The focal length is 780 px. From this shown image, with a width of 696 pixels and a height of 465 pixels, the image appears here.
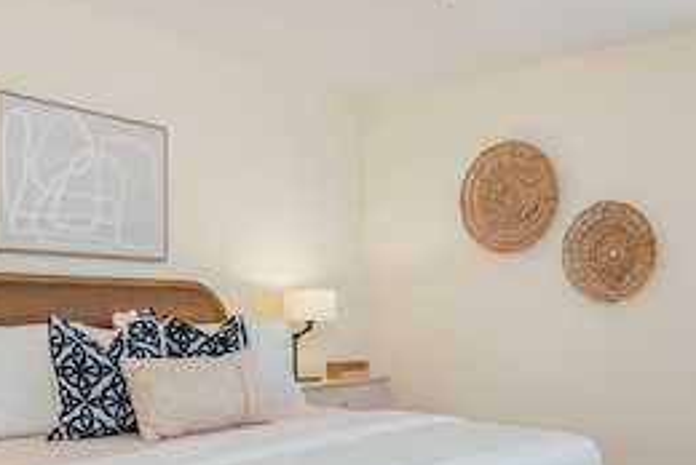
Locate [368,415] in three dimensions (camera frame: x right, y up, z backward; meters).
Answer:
(0.08, -0.70, -2.91)

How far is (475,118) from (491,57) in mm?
431

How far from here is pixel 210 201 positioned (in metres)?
4.08

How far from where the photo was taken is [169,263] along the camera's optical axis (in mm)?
3874

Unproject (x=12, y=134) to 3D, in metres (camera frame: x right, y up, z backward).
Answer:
(-1.34, 0.38, -3.34)

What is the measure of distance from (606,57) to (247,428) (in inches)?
101

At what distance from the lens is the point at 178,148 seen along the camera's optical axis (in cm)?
395

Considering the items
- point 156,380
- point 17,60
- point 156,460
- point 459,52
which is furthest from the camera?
point 459,52

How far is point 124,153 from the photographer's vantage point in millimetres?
3699

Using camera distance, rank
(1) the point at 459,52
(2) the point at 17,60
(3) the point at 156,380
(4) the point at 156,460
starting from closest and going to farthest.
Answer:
(4) the point at 156,460 → (3) the point at 156,380 → (2) the point at 17,60 → (1) the point at 459,52

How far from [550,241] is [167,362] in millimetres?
2154

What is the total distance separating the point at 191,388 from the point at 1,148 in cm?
133

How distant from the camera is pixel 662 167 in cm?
369

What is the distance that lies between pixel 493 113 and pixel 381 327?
1463 mm

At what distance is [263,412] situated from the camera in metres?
2.94

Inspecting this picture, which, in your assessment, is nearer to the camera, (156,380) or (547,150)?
(156,380)

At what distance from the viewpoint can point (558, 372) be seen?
398 centimetres

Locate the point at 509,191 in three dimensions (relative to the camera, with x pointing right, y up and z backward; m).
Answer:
(0.89, 0.21, -4.21)

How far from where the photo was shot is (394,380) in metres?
4.72

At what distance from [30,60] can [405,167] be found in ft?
7.05

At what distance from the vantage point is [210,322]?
3.91m

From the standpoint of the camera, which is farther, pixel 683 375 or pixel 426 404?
pixel 426 404

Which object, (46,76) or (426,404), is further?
(426,404)
